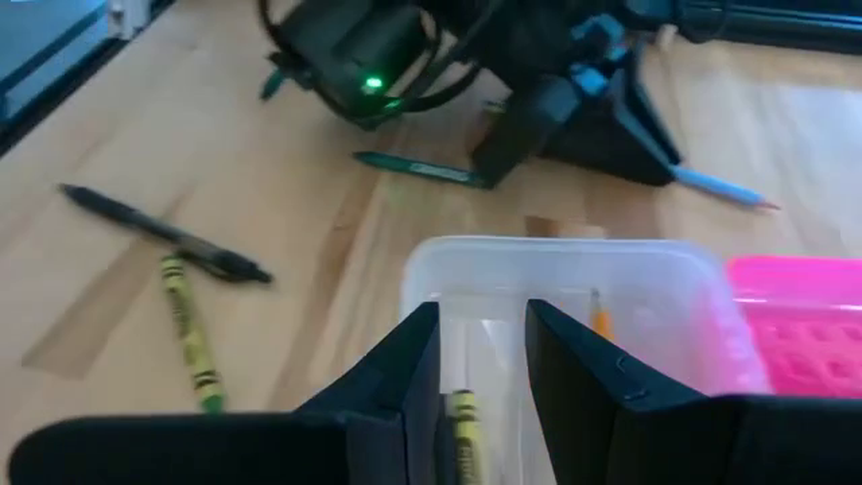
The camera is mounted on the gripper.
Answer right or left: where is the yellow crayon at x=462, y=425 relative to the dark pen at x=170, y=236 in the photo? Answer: Right.
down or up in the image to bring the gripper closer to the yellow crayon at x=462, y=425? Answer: Down.
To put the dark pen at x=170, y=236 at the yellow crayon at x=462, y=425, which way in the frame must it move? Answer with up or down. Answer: Down.
